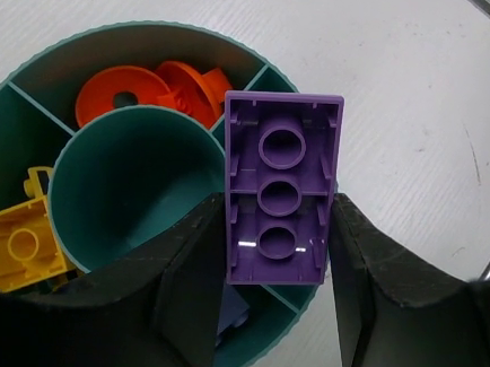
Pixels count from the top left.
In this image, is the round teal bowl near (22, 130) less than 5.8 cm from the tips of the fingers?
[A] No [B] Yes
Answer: [A]
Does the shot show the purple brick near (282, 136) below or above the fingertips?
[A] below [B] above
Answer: [B]
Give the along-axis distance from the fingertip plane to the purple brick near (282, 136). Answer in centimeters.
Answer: 0.9 cm
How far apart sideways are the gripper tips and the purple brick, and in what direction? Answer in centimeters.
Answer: 0.2 cm to the right
